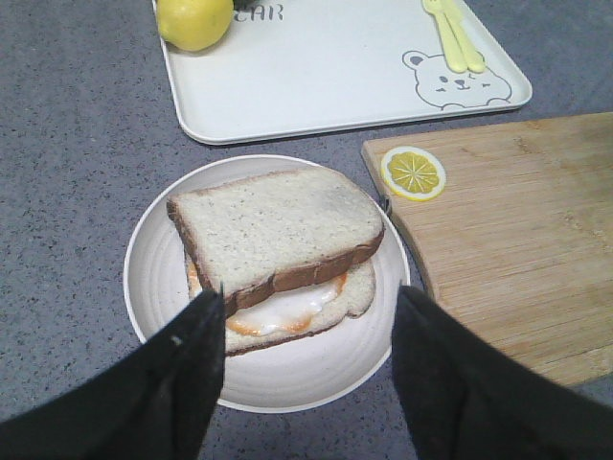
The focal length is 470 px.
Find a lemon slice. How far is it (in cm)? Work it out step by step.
Location: (412, 172)
Opposite edges: (381, 160), (443, 185)
Apparent size = sqrt((443 - 381)^2 + (185 - 160)^2) = 67 px
Actual size: about 5.8 cm
Depth = focal length * actual size / apparent size = 470 * 5.8 / 67 = 40.7 cm
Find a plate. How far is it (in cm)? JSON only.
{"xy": [307, 373], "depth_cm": 31.3}
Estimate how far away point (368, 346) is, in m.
0.33
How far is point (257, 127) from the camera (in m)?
0.43
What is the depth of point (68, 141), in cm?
39.7
